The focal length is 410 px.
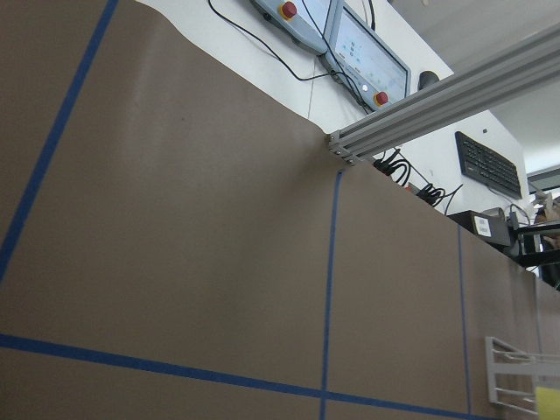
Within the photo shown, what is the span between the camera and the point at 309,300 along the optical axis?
0.57 metres

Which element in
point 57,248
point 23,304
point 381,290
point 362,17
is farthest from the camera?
point 362,17

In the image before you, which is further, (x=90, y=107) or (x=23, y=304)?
(x=90, y=107)

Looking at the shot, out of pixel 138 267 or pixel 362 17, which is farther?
pixel 362 17

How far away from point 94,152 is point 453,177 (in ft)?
3.48

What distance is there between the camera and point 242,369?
47.4cm

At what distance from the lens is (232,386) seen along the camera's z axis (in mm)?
460

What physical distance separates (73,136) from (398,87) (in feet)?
2.84

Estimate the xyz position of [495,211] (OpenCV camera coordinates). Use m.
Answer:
(0.657, -0.003, 1.241)

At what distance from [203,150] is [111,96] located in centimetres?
12.1

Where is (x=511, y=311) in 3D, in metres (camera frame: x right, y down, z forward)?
(0.568, 0.243, 0.999)

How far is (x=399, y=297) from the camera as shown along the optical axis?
710 millimetres

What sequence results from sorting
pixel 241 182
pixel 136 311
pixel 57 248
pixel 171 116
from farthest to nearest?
1. pixel 241 182
2. pixel 171 116
3. pixel 136 311
4. pixel 57 248

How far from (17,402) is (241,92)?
439mm

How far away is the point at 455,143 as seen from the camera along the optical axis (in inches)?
50.48

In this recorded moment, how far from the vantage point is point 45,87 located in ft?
1.32

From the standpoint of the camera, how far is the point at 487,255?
0.99 metres

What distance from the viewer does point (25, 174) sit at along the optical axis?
37.5cm

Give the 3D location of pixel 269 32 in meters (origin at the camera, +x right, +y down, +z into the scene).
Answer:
(-0.021, -0.361, 0.817)

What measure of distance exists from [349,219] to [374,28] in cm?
67.6

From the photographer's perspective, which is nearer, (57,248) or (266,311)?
(57,248)

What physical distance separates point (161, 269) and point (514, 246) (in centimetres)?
119.3

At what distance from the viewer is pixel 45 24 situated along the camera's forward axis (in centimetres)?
41.8
